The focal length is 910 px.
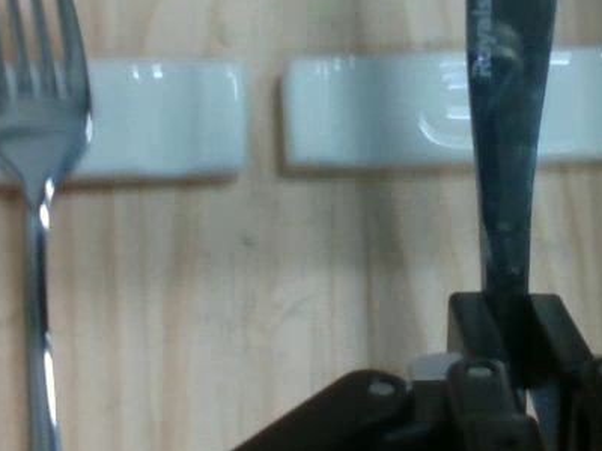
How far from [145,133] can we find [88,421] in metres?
0.077

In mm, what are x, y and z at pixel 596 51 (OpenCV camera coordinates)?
(81, -48, 245)

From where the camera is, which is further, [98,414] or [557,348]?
[98,414]

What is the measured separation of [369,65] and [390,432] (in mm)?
135

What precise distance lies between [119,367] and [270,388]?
4.0 centimetres

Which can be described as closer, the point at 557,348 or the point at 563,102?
the point at 557,348

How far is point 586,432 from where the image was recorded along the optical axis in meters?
0.133

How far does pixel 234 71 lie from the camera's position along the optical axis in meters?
0.243

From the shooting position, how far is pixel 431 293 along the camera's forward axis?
25.0 centimetres

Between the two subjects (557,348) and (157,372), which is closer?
(557,348)

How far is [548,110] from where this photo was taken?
0.245 metres

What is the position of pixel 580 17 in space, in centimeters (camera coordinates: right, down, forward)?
(8.0, -6.0, 25.4)

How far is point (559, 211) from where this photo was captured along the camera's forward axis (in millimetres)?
250

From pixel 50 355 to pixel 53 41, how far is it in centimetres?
8.2

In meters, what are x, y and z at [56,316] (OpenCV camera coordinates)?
(-0.064, 0.024, 0.245)

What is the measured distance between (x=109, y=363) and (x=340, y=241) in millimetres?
69

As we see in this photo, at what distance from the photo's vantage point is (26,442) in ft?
0.800

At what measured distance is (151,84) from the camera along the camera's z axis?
242mm

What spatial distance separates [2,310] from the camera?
24.5 cm

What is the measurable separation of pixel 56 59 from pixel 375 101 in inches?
3.34

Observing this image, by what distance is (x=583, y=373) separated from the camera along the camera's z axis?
0.136 meters
